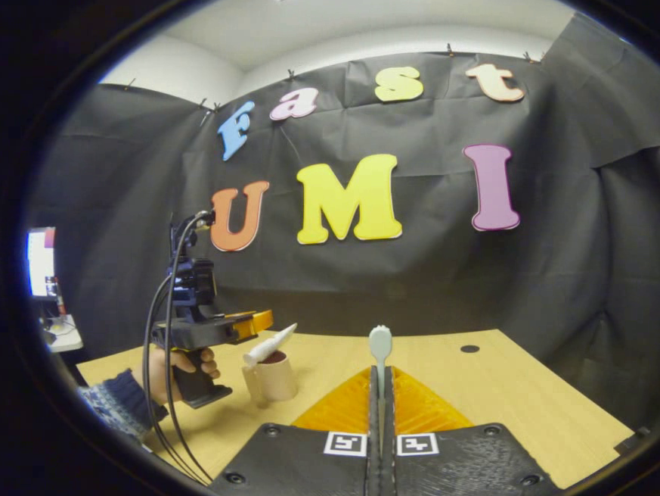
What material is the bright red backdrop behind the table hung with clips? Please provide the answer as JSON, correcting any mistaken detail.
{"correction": "The backdrop is black, not bright red.", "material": "It appears to be a sheet of fabric or similar material, though the exact type cannot be confirmed."}

The wooden table seen at (x=504, y=391): less than 10 cm from camera? Return a boolean.
False

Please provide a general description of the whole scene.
A light wooden table stands before a dark backdrop decorated with large, colourful letters. In the foreground, a black and orange gripper holds a light-coloured toothbrush upright. At the left, a person's hand holds another gripper device with cables, near a pinkish mug and a white tube-like object.

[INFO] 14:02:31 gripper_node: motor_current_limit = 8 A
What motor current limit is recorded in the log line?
8 A

Work out how far the toothbrush seen at (x=380, y=342) is from the camera's viewpoint.
About 13.5 cm.

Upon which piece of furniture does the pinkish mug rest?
The wooden table.

